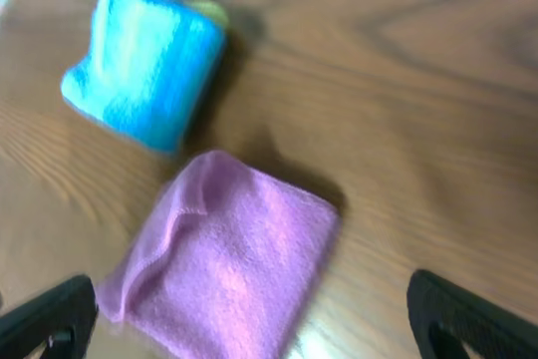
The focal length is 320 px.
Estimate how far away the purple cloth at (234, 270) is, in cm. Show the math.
Real size ≈ 12.1 cm
Edge pixels: (143, 227), (303, 303)
Apparent size = √((303 − 143)² + (303 − 227)²) = 177 px
Distance from the camera = focal length × real size / apparent size = 320 × 12.1 / 177 = 21.9 cm
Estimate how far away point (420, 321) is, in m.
0.09
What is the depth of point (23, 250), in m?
0.40
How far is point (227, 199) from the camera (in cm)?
22.2
